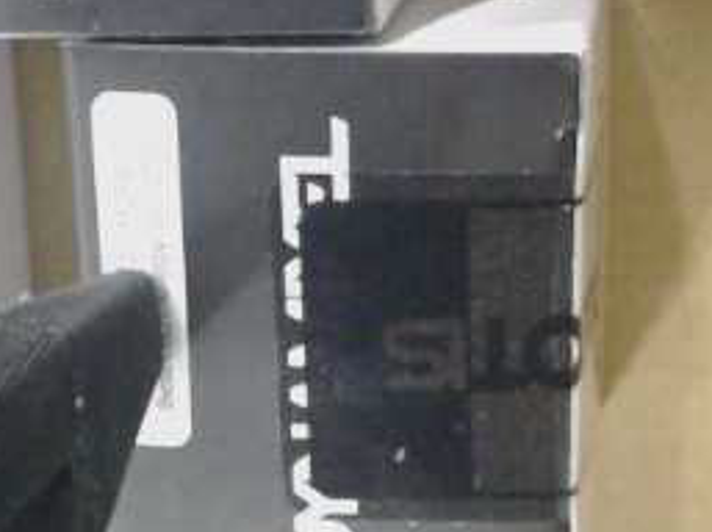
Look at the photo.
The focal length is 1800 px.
| more distant of the surface at [674, 206] / the surface at [325, 378] | the surface at [674, 206] |
| the surface at [378, 477] ↔ the surface at [674, 206] distance | 6.2 centimetres |
| depth reading for the surface at [250, 466] | 17.0 centimetres |
| depth at the surface at [378, 477] | 16.9 centimetres |
| estimated depth of the surface at [225, 223] | 16.3 centimetres |
